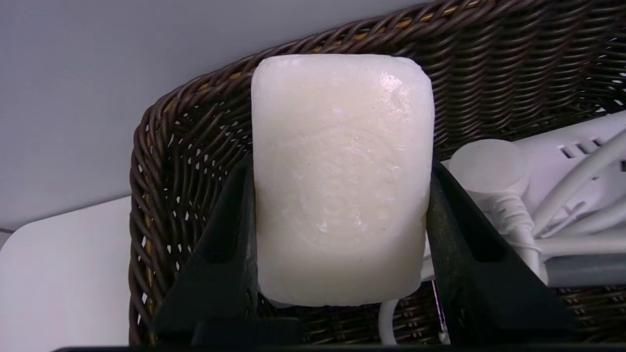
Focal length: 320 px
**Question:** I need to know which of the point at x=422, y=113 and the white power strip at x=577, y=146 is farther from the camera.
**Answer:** I'd go with the white power strip at x=577, y=146.

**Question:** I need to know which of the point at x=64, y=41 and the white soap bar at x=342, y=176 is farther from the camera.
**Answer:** I'd go with the point at x=64, y=41.

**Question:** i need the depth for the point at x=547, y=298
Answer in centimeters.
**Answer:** Maybe 6.7cm.

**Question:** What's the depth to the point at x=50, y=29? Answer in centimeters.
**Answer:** About 12.5cm from the camera.

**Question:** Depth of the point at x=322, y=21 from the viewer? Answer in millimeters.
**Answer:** Roughly 147mm.

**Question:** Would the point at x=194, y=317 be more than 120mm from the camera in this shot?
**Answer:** no

